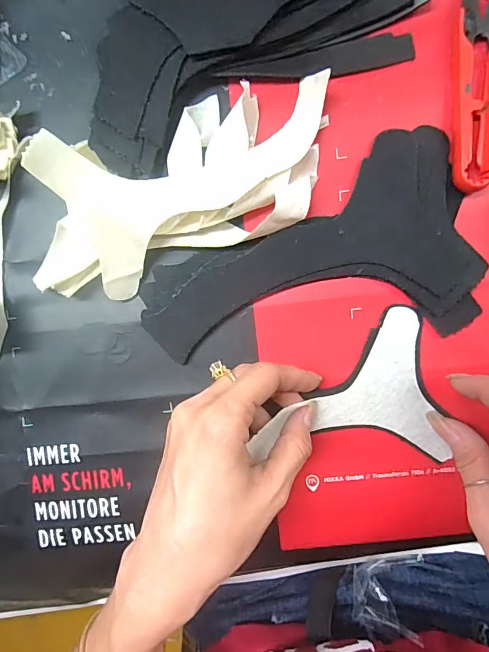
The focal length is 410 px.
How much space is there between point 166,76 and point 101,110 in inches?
1.63

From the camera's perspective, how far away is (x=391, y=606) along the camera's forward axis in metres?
0.324

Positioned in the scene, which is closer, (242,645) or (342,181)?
(342,181)

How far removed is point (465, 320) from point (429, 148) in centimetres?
10.2

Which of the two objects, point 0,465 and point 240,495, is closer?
point 240,495

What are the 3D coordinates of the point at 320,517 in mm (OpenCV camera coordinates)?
(48, 122, 260)

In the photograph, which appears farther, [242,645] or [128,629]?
[242,645]

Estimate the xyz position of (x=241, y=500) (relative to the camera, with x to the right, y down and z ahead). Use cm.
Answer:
(-0.1, 8.3, 19.4)

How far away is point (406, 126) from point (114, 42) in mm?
174

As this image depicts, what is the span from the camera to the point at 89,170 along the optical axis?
21.7 centimetres

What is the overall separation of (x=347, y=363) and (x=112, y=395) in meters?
0.150

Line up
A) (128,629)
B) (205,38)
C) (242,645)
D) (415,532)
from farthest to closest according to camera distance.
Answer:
1. (242,645)
2. (415,532)
3. (205,38)
4. (128,629)

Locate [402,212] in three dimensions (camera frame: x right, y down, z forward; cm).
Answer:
(9.1, -6.5, 23.9)

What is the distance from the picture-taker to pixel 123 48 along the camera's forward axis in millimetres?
230

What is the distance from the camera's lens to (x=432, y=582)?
357 millimetres

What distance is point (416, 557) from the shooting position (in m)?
0.362

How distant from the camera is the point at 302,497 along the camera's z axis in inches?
10.21

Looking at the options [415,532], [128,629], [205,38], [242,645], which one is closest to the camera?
[128,629]

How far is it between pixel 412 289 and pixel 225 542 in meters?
0.172

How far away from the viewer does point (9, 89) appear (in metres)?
0.253

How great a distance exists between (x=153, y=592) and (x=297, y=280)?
0.181 m

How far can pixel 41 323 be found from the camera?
0.264 m

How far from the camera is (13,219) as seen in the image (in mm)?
259
